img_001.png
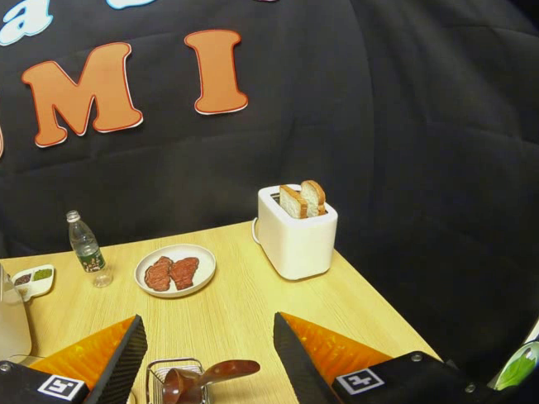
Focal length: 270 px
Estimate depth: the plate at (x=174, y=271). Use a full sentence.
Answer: In camera coordinates, the plate at (x=174, y=271) has a depth of 57.6 cm.
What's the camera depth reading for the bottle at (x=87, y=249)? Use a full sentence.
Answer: The estimated depth of the bottle at (x=87, y=249) from the camera is 49.5 cm.
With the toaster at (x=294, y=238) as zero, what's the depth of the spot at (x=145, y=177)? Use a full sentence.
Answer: Depth-wise, the spot at (x=145, y=177) exceeds the toaster at (x=294, y=238) by 24.3 cm.
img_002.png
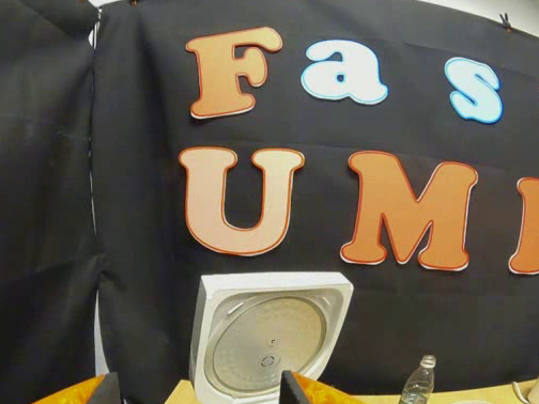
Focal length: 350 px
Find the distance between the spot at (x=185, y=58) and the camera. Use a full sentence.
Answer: In camera coordinates, the spot at (x=185, y=58) has a depth of 90.8 cm.
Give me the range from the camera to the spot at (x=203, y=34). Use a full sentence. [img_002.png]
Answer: From the lens, the spot at (x=203, y=34) is about 91.5 cm away.
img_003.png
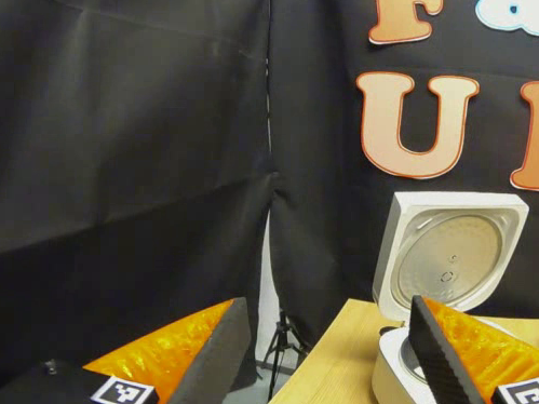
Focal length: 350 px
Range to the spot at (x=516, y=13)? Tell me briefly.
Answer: The spot at (x=516, y=13) sits 59.0 cm from the camera.
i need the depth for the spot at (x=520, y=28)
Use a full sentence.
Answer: Along the camera's viewing axis, the spot at (x=520, y=28) is 59.8 cm out.
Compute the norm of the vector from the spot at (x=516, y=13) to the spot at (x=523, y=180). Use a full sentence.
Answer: Taking depth into account, the spot at (x=516, y=13) and the spot at (x=523, y=180) are 50.7 cm apart.
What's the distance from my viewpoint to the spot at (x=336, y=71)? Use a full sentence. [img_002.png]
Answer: The spot at (x=336, y=71) has a depth from the camera of 87.0 cm.
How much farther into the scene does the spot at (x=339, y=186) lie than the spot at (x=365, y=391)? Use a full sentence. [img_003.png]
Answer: The distance from the camera to the spot at (x=339, y=186) exceeds that to the spot at (x=365, y=391) by 46.6 cm.
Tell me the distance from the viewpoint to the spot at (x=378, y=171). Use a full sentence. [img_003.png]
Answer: The z-distance from the camera to the spot at (x=378, y=171) is 87.9 cm.
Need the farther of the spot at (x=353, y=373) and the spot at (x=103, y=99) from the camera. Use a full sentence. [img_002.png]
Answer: Of the spot at (x=353, y=373) and the spot at (x=103, y=99), the one sitting further away is the spot at (x=103, y=99).
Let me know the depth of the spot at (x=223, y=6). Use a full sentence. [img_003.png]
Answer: Measured from the camera, the spot at (x=223, y=6) is 73.6 cm away.
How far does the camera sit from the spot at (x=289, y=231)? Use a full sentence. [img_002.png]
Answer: The picture puts the spot at (x=289, y=231) at a depth of 83.7 cm.
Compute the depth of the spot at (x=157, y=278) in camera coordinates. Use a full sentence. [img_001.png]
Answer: The camera is separated from the spot at (x=157, y=278) by 55.2 cm.
